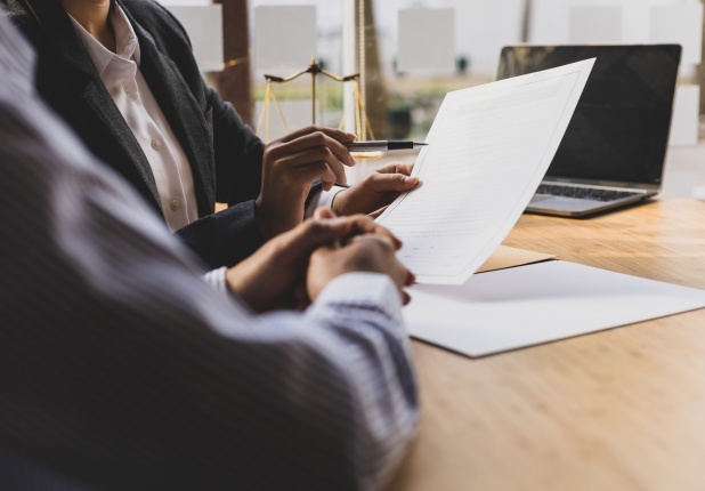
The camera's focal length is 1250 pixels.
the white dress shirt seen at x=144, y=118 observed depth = 173.5 cm.
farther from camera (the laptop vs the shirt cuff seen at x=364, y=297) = The laptop.
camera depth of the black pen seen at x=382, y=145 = 159.3 cm.
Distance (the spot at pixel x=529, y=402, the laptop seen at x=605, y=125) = 93.5 cm.
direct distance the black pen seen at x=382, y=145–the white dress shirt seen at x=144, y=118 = 36.2 cm.
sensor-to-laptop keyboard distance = 191.7 cm.
